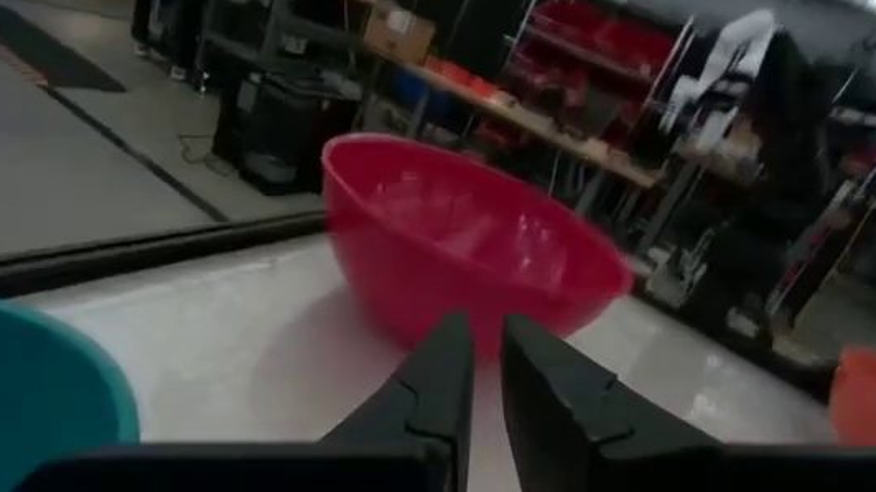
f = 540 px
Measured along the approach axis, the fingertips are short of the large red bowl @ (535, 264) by 0.34 metres.
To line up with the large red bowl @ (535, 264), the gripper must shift right.
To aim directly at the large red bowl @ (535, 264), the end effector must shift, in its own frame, down.
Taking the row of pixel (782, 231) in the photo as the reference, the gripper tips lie below it.
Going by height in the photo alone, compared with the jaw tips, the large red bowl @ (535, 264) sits higher.
